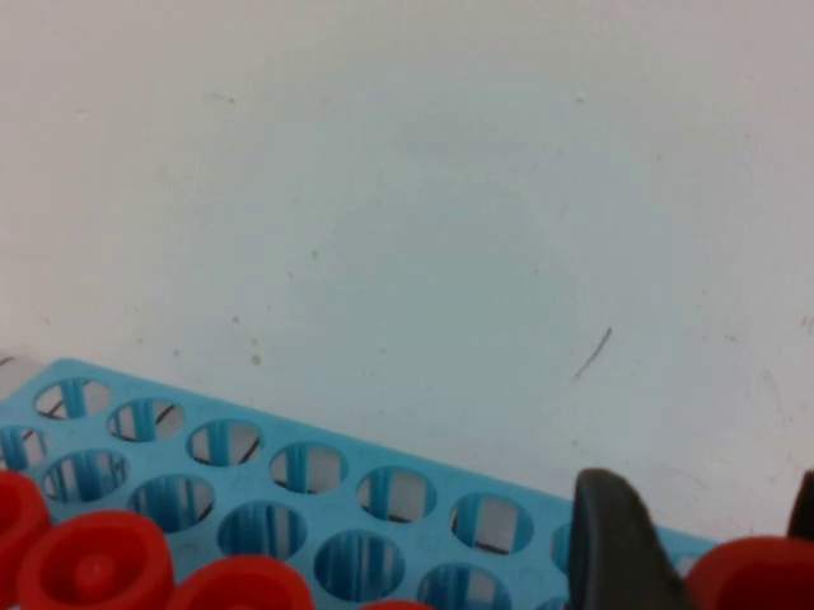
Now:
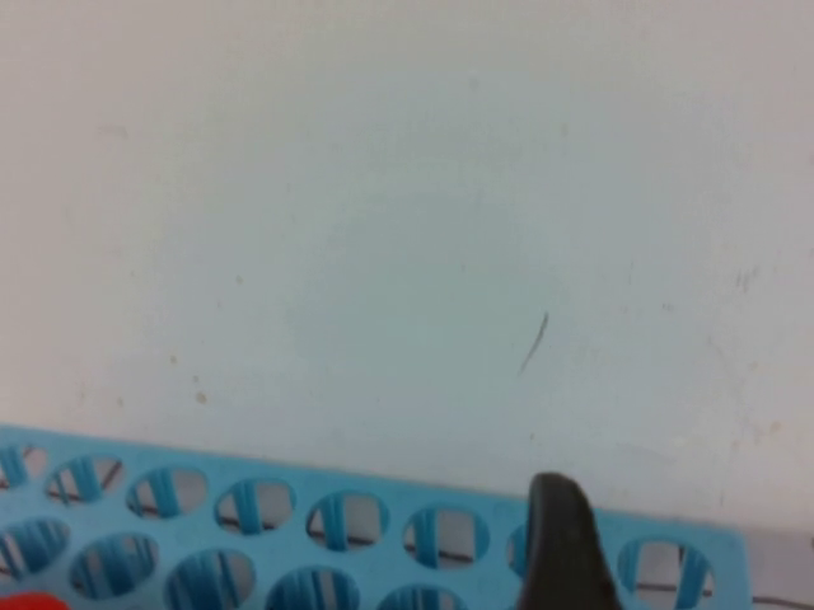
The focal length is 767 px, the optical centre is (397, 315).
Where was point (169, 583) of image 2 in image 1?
[223, 526]
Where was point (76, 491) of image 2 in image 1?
[133, 431]
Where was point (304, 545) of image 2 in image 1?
[355, 511]
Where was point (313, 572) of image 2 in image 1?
[360, 538]
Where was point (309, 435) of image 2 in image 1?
[360, 411]
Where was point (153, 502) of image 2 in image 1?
[206, 453]
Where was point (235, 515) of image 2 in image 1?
[285, 475]
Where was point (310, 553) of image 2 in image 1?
[360, 519]
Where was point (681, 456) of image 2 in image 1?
[720, 482]
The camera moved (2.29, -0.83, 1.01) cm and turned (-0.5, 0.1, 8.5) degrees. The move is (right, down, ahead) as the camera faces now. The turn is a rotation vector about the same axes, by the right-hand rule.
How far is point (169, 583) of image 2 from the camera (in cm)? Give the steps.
Same point in image 1: (223, 526)
Lens distortion: small
Without the rotation = (223, 526) rotated by (0.5, -0.1, -8.5) degrees = (255, 542)
Shift in x = 255 - 169 = 86 px
Pixels from centre = 255 - 397 = -142 px
Depth = (focal length × move right - pixels from centre × move ahead) / shift = (767 × 2.29 - (-142) × 1.01) / 86 = (1756.43 - (-143.42)) / 86 = 1899.85 / 86 = 22.1 cm
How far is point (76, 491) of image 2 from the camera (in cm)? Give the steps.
Same point in image 1: (133, 431)
Lens distortion: small
Without the rotation = (133, 431) rotated by (0.5, -0.1, -8.5) degrees = (151, 462)
Shift in x = 151 - 76 = 75 px
Pixels from centre = 151 - 397 = -246 px
Depth = (focal length × move right - pixels from centre × move ahead) / shift = (767 × 2.29 - (-246) × 1.01) / 75 = (1756.43 - (-248.46)) / 75 = 2004.89 / 75 = 26.7 cm
